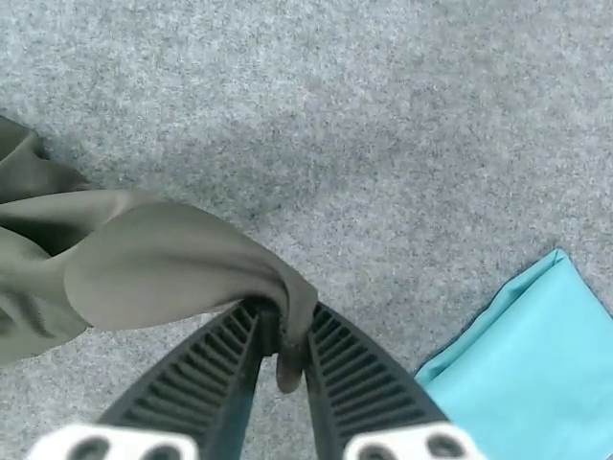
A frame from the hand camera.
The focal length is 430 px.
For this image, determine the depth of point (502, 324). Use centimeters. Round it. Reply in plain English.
Seen from the camera, point (502, 324) lies at a depth of 29 cm.
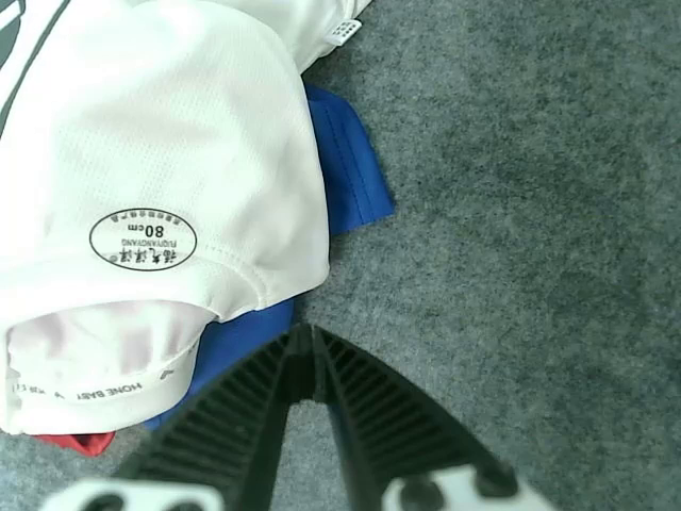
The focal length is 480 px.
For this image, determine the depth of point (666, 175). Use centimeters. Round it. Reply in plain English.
Seen from the camera, point (666, 175) lies at a depth of 24 cm.
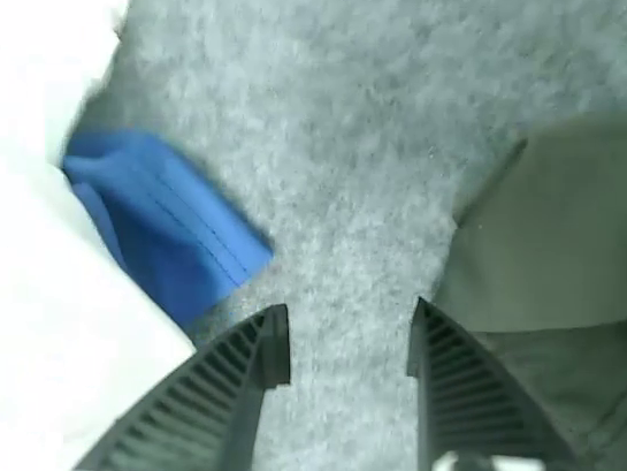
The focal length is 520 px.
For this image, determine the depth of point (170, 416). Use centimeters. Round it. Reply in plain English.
Seen from the camera, point (170, 416) lies at a depth of 9 cm.
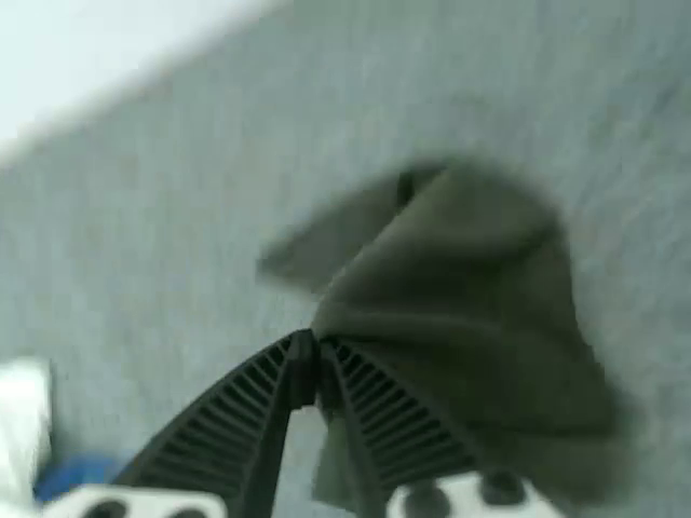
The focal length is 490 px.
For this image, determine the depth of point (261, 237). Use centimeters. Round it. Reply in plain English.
Seen from the camera, point (261, 237) lies at a depth of 33 cm.
